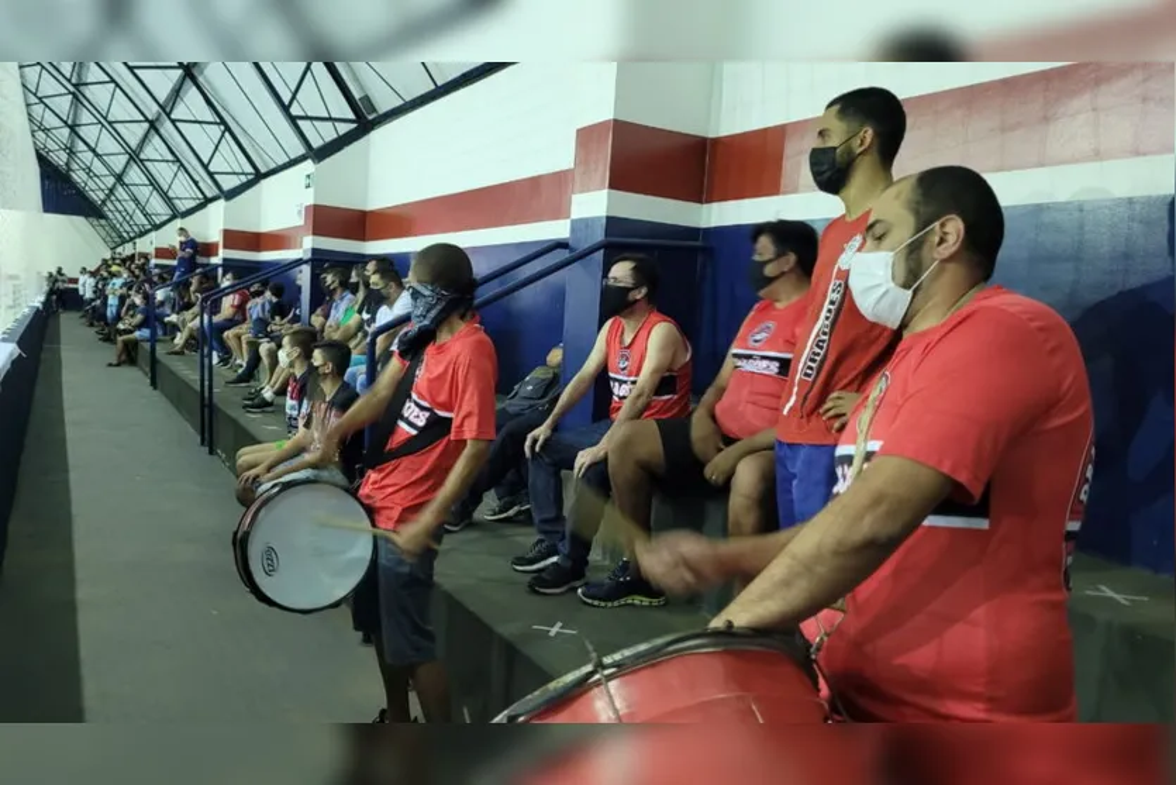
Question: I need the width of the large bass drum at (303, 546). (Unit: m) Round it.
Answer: Roughly 0.3 m

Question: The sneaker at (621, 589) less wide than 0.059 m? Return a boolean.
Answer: False

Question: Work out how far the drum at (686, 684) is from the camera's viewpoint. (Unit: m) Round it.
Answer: Roughly 1.6 m

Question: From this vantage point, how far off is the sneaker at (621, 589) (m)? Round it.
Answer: Roughly 2.6 m

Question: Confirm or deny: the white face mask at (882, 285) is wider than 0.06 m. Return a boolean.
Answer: True

